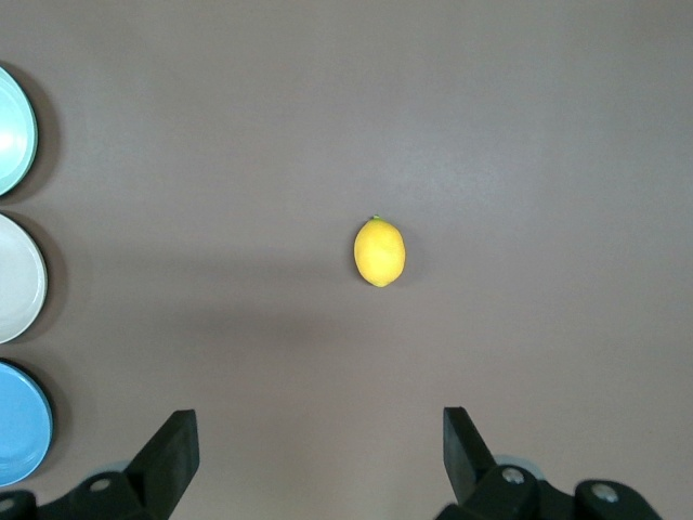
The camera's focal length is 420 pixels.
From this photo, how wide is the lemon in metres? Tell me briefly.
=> Close to 0.075 m.
